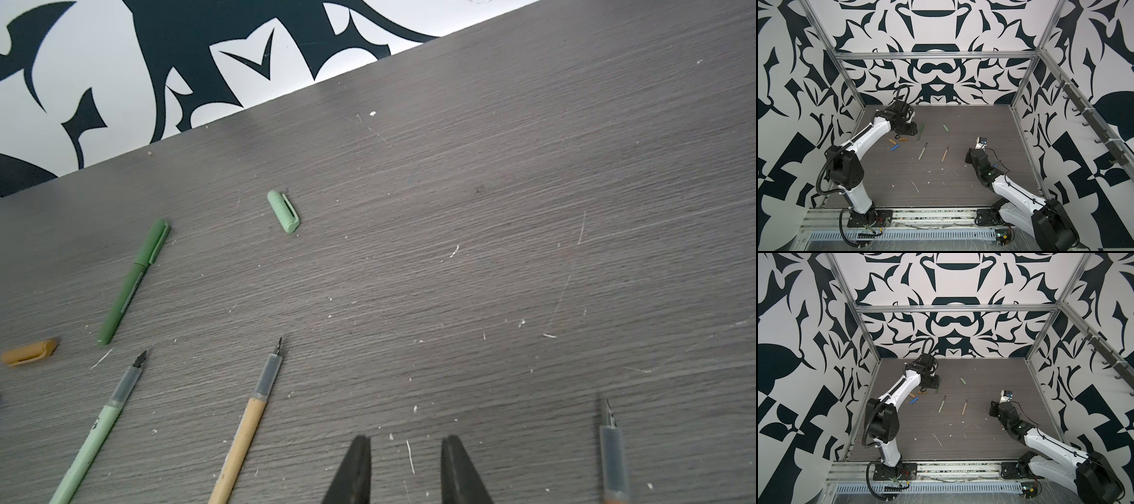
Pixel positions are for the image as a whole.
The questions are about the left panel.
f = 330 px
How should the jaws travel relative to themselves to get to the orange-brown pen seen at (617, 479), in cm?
right by 10.4, down by 7.2 and forward by 3.6
